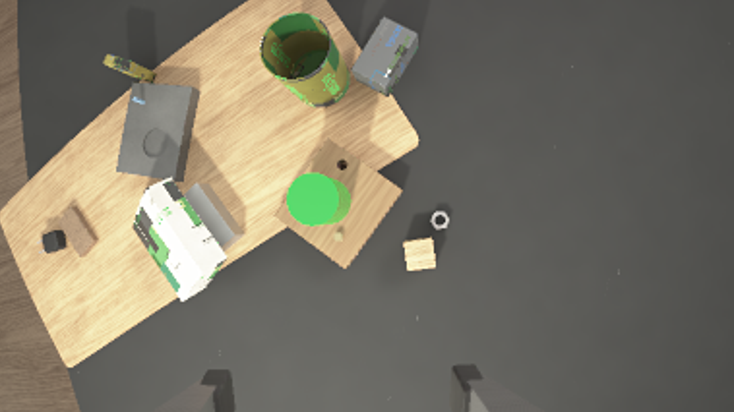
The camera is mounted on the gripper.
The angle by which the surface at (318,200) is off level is 0°.
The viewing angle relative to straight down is 6°.
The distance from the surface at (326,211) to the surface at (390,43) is 173 millimetres.
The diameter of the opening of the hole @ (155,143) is 32 millimetres.
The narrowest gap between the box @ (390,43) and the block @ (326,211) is 66 millimetres.
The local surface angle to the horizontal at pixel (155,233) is 38°.
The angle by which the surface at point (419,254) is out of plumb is 90°.
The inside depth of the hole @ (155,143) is 4 millimetres.
